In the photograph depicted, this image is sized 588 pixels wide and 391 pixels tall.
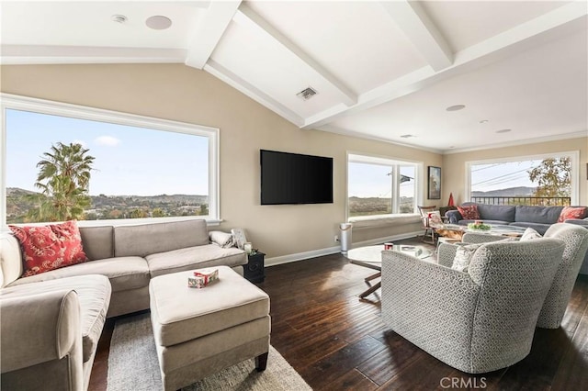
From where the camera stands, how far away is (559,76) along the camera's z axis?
9.11 feet

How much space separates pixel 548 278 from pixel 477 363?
28.0 inches

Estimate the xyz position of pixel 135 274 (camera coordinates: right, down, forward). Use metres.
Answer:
(-1.41, 0.71, 2.18)

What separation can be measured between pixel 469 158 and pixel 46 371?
324 inches

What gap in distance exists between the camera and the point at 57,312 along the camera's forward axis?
1.00 m

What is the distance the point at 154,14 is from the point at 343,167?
3606 millimetres

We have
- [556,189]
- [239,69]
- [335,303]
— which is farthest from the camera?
[556,189]

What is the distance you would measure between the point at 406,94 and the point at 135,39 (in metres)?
3.20

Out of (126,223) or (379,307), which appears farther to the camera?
(126,223)

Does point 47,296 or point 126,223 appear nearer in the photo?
point 47,296

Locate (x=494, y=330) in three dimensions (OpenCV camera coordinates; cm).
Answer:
(122, 82, 149)

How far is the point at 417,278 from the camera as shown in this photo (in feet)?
5.77

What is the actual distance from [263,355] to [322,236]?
3083 millimetres

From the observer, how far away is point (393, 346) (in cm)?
186

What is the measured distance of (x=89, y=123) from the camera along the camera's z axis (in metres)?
2.77

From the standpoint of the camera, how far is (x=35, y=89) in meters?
2.44

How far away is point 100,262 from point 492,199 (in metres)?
8.06

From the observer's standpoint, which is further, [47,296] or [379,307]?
[379,307]

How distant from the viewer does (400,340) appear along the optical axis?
1.94 meters

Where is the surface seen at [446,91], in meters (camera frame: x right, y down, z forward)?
(1.98, -1.35, 3.18)

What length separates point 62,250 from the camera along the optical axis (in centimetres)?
223

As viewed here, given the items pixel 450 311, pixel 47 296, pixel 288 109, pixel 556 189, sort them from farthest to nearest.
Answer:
pixel 556 189 → pixel 288 109 → pixel 450 311 → pixel 47 296

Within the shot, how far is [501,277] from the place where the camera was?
1407mm
